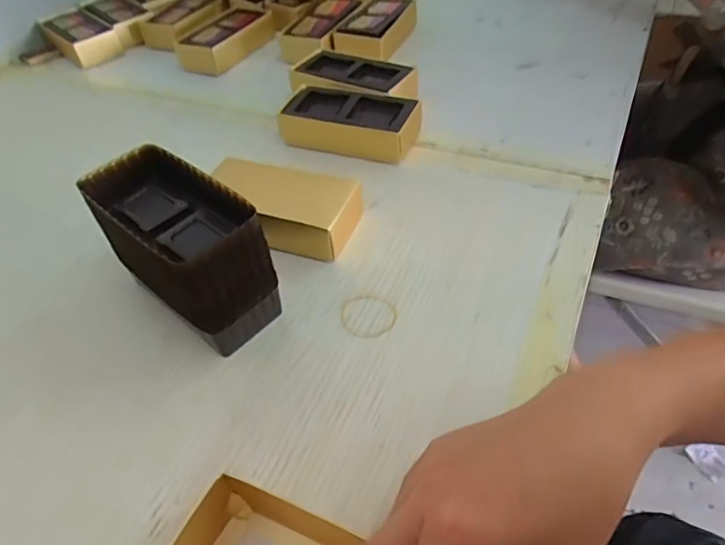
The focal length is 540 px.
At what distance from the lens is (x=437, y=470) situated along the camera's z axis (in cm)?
21.2

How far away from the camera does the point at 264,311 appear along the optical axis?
1.079 feet

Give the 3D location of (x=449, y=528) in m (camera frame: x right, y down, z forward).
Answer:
(0.030, 0.089, 0.188)

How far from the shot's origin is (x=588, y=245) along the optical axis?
1.204ft

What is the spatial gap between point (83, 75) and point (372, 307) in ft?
1.634

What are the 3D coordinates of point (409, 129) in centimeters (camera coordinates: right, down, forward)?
(4.1, -12.3, 46.6)

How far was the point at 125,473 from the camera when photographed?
284 millimetres

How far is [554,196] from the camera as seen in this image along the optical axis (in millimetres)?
410

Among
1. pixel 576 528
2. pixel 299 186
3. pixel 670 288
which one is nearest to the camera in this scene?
pixel 576 528

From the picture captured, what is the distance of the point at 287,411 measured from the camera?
11.80 inches

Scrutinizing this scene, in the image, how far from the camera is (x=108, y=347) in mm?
337

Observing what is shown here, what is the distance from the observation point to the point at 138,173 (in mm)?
341

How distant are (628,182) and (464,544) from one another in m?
0.632

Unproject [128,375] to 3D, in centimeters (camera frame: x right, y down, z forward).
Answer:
(-14.1, 6.2, 32.5)

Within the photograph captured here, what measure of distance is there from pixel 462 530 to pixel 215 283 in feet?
0.573

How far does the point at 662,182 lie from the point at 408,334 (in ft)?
1.713

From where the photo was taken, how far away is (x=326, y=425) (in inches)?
11.50

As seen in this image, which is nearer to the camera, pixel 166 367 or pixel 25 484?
pixel 25 484

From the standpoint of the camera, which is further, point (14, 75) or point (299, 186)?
point (14, 75)

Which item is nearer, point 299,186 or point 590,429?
point 590,429

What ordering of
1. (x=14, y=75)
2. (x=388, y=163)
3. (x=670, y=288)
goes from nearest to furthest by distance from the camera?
(x=388, y=163)
(x=14, y=75)
(x=670, y=288)

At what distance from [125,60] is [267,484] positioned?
1.840 feet

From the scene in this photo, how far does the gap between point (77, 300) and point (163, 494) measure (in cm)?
15.9
